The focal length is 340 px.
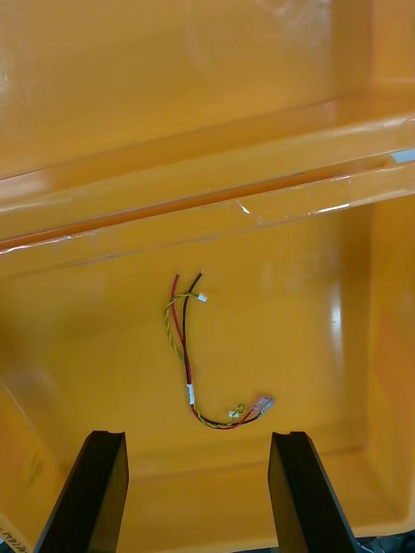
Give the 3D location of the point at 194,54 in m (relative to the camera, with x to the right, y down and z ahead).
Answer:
(-0.003, -0.116, 0.176)

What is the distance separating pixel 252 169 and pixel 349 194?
1.72 inches

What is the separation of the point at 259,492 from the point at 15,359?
0.251m

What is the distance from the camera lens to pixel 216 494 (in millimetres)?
327

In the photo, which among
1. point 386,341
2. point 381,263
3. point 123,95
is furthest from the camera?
point 386,341

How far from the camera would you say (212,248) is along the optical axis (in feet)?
0.746

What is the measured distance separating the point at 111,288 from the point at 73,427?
154 millimetres

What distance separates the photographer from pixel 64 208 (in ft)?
0.483

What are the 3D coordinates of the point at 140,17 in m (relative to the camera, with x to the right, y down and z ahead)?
(-0.030, -0.129, 0.169)

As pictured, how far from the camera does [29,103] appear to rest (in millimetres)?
185

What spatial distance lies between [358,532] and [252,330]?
209mm

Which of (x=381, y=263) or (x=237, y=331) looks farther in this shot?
(x=237, y=331)

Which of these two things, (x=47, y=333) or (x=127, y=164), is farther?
(x=47, y=333)

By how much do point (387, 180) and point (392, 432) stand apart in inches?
8.74

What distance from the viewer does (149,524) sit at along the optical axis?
0.322m

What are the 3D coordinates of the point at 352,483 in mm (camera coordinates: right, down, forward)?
(141, 193, 314)

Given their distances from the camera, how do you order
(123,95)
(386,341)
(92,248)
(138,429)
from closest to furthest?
(92,248)
(123,95)
(386,341)
(138,429)

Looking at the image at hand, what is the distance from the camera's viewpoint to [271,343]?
0.266m

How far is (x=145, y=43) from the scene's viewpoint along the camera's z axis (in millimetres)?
173

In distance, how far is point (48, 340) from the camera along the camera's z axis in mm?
260

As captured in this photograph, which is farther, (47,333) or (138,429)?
(138,429)

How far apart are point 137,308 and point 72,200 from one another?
0.385 ft

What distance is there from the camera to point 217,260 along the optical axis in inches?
9.12
